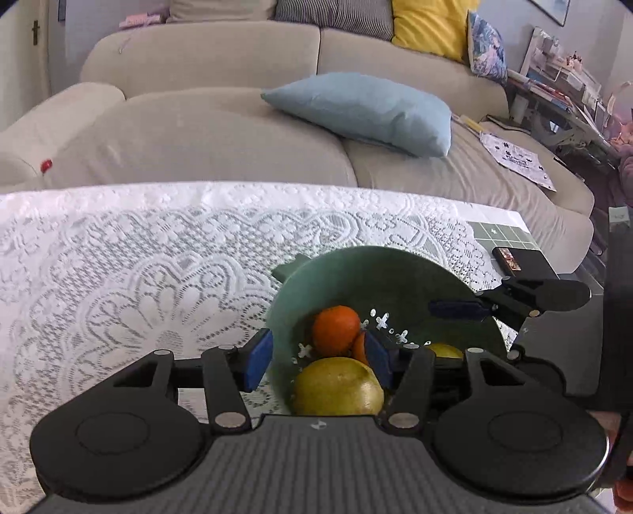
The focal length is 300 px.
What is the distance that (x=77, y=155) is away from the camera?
18.43 inches

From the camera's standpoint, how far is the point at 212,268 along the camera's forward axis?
322mm

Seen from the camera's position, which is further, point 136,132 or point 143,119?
point 143,119

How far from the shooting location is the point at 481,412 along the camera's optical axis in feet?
0.185

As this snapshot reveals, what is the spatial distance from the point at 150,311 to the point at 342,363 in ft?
0.661

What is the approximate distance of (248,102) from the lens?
0.695 meters

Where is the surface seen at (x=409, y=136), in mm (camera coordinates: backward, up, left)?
(-577, 277, -198)

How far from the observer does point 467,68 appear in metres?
1.006

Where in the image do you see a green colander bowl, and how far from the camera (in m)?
(380, 273), 0.275 m

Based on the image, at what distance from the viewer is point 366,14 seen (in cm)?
85.7

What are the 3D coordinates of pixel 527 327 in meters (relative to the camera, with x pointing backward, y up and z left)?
(-0.135, -0.036, -0.120)

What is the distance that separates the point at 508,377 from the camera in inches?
2.86

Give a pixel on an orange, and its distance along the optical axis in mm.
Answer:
(336, 329), 245 mm

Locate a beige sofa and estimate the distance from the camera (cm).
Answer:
(222, 135), 55.3 cm

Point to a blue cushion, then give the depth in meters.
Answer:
(368, 111), 0.581 meters

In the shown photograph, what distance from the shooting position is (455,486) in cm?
3.8

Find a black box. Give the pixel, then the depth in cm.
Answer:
(522, 259), 42.3 cm

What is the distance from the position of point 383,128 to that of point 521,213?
1.424 feet

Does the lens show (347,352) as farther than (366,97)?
No

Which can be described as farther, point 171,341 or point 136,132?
point 136,132

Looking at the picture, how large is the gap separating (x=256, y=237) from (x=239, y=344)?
15.4cm

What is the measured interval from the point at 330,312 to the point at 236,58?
1.048 metres

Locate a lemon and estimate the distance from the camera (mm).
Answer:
[336, 386], 191 mm
